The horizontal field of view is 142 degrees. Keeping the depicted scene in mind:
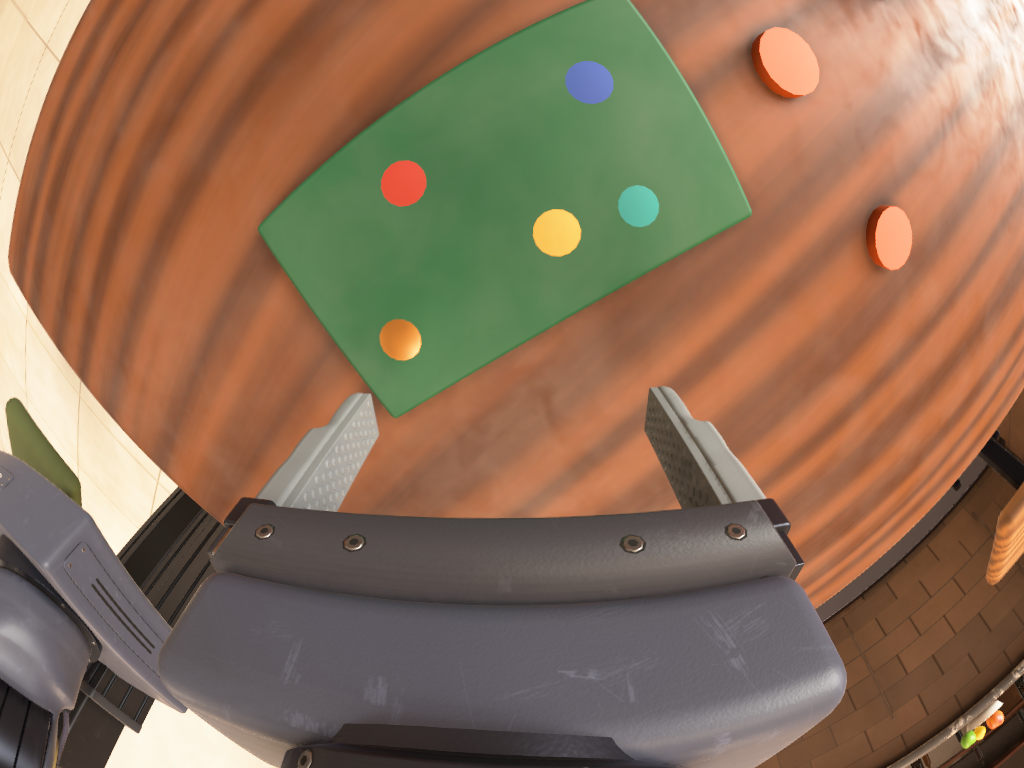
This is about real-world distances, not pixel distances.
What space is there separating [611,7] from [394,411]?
21.3cm

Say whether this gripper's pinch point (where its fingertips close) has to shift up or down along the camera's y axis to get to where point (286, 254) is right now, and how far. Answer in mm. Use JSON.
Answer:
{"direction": "up", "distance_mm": 72}

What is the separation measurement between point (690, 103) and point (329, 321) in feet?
0.621

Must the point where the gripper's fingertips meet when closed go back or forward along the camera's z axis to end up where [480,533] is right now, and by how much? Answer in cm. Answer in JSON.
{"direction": "back", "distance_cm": 9.2}

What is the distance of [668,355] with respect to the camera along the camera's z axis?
18.9 cm

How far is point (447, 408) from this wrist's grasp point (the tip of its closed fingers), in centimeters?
5.1

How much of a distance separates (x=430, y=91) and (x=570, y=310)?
112 millimetres

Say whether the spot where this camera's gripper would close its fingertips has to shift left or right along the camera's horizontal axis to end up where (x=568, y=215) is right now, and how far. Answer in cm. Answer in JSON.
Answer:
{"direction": "right", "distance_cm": 2.4}

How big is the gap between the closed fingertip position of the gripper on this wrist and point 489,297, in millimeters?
50

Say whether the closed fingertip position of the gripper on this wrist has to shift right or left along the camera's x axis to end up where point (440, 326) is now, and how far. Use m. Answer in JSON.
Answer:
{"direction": "left", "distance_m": 0.031}

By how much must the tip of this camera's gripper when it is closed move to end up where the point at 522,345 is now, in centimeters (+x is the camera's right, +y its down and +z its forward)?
(0.6, -2.9, 2.5)

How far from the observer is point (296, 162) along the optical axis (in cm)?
15.4

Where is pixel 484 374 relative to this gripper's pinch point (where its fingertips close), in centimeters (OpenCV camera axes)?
(-1.2, -1.6, 3.2)

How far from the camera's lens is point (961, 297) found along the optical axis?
0.525 feet

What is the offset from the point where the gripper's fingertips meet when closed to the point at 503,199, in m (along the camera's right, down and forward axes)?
(-0.002, -0.086, -0.007)

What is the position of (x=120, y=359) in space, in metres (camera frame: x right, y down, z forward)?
(-0.275, -0.017, 0.197)

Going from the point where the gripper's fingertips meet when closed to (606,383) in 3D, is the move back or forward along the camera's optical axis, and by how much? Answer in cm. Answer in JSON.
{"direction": "forward", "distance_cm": 3.2}

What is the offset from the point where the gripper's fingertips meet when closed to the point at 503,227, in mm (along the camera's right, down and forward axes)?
(-2, -76, -2)

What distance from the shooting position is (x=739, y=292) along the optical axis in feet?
0.571

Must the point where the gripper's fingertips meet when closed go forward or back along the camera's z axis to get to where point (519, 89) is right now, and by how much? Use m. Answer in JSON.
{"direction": "back", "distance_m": 0.027}
